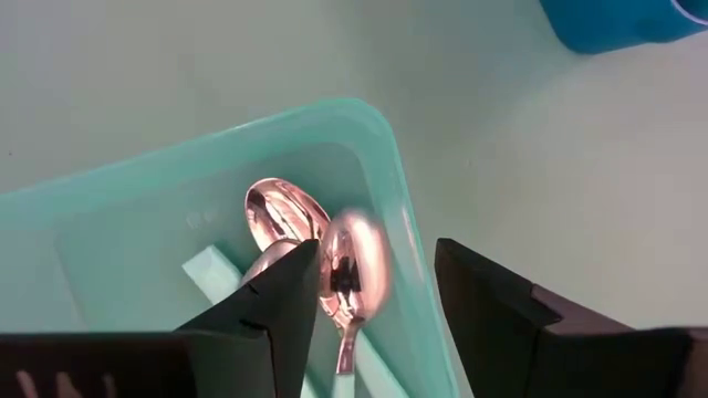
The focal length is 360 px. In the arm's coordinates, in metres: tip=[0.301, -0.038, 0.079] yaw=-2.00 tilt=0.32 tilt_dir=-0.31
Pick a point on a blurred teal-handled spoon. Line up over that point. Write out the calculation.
Blurred teal-handled spoon: at (353, 271)
Going straight down, the gripper lands at: (379, 227)
Error right in the picture ~ -0.013 m
Error up in the picture ~ -0.020 m
Picture right, in the arm's axes = (cos(yaw), sin(yaw)) = (cos(-2.00), sin(-2.00)) = (-0.416, -0.909)
Picture up, in the arm's axes = (-sin(yaw), cos(yaw)) = (0.909, -0.416)
Move = error right * picture right + error up * picture up = -0.013 * (-0.416, -0.909) + (-0.020) * (0.909, -0.416) = (-0.013, 0.020) m
Target = tip + move = (0.301, -0.038) + (-0.013, 0.020) = (0.288, -0.018) m
Distance to move = sqrt((-0.013)**2 + 0.020**2) = 0.024 m
Lined up already (within 0.02 m)? 0.024 >= 0.02, so no
